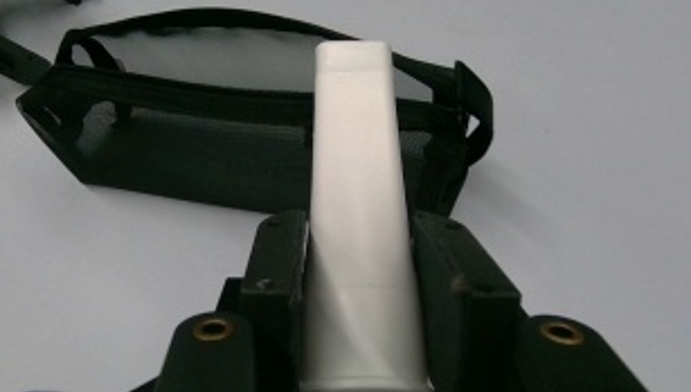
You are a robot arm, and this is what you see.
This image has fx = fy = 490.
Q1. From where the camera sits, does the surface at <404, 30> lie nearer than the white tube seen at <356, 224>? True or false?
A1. False.

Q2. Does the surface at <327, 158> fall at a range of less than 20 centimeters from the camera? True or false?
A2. True.

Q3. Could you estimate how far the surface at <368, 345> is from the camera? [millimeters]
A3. 84 millimeters.

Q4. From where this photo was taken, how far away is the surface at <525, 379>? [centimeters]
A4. 6.5 centimeters.

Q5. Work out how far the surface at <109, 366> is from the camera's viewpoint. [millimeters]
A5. 202 millimeters.

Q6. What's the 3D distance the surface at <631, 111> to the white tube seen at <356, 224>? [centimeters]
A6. 25.8 centimeters.

